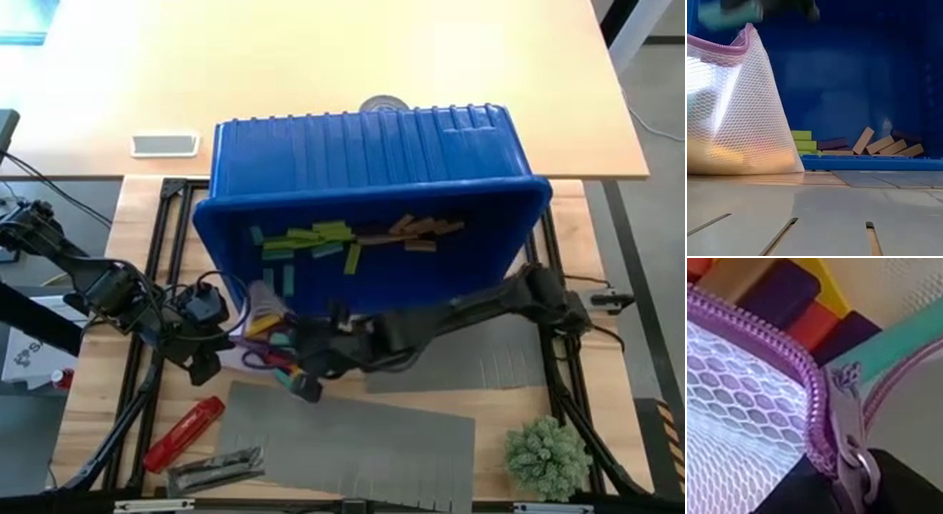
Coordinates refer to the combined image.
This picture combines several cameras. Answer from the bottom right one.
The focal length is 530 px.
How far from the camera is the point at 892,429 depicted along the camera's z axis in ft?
1.069

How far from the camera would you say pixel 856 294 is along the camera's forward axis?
1.021 ft

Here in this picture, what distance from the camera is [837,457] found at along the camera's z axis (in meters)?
0.094

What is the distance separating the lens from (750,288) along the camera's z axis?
11.29 inches

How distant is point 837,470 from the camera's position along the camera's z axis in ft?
0.309

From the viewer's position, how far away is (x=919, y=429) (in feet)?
1.085

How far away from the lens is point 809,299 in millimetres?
295

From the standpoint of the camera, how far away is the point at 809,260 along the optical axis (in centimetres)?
31.1

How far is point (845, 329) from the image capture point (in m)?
0.299
